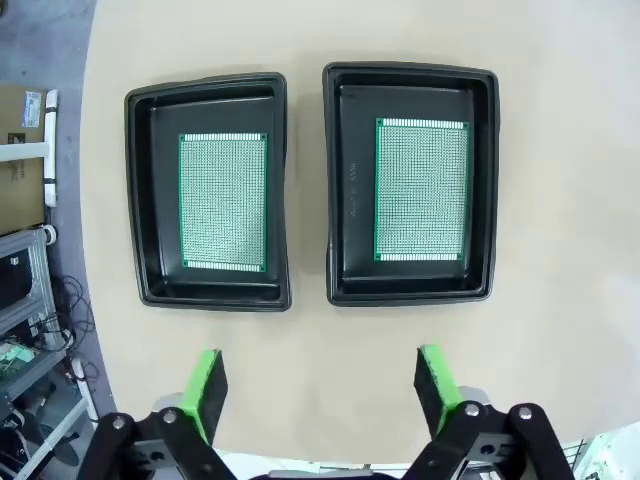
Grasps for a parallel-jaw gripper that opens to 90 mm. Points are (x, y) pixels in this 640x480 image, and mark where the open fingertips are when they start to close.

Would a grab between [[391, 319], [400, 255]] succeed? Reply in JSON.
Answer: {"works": true}

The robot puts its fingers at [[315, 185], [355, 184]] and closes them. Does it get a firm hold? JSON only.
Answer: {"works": true}

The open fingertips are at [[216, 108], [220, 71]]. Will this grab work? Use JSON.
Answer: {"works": true}

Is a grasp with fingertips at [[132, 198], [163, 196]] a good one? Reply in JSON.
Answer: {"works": true}

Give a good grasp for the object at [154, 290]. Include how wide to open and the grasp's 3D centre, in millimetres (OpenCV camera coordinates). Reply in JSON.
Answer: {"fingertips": [[125, 198], [171, 196]], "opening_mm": 49, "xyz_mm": [-155, -42, 297]}

